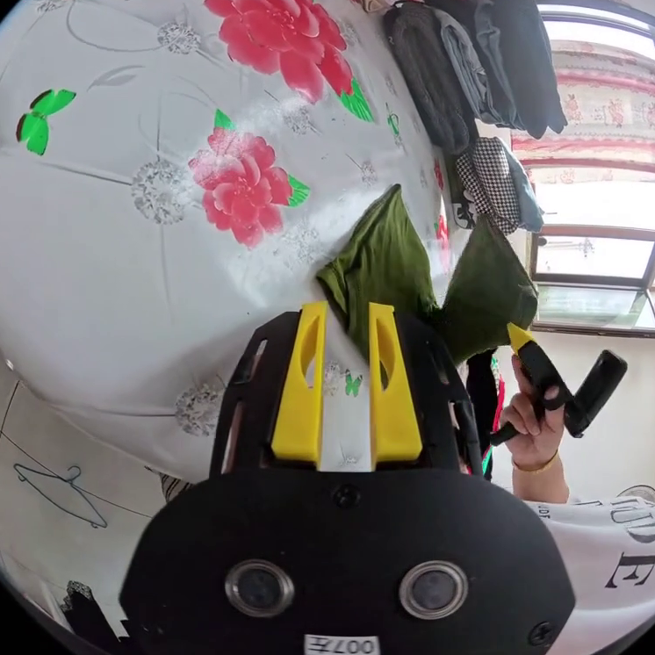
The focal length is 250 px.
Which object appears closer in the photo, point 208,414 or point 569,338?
point 208,414

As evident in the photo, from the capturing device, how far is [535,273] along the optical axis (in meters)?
1.911

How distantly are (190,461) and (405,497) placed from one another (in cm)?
13.1

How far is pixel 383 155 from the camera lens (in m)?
0.269

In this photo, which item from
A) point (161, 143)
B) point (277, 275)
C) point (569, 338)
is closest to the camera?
point (161, 143)

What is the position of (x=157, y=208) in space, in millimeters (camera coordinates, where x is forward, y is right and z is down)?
(97, -86, -56)

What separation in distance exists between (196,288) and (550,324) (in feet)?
8.260

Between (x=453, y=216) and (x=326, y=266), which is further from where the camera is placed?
(x=453, y=216)

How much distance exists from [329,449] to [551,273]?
283.7 centimetres

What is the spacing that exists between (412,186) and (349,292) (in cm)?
26.8

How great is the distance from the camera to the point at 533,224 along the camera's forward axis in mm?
470

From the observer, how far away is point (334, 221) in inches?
8.28

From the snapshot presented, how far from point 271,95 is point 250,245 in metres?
0.125

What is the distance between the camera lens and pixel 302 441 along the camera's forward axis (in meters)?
0.067

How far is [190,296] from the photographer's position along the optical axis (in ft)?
0.387

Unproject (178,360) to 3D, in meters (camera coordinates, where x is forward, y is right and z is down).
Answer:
(0.116, -0.077, 0.018)

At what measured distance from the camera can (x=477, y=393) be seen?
870 mm

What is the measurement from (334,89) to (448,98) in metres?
0.397

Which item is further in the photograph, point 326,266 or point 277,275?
point 326,266

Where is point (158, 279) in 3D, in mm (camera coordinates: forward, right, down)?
(103, -83, -21)

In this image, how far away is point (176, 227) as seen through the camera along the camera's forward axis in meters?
0.107

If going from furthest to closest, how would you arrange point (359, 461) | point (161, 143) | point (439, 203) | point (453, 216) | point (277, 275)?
point (453, 216) → point (439, 203) → point (359, 461) → point (277, 275) → point (161, 143)

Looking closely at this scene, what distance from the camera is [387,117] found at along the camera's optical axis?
273 mm
